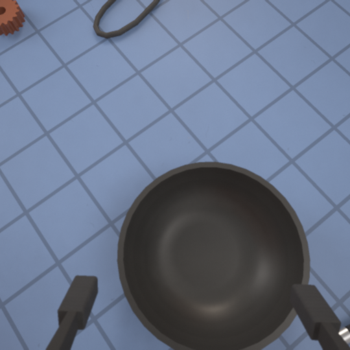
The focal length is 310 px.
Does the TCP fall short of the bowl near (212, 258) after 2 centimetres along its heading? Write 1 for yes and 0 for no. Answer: 1
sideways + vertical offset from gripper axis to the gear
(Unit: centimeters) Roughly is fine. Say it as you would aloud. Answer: left thirteen centimetres, up twelve centimetres
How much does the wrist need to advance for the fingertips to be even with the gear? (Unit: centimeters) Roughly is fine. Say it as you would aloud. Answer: fourteen centimetres
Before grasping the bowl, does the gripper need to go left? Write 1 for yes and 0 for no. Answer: 0
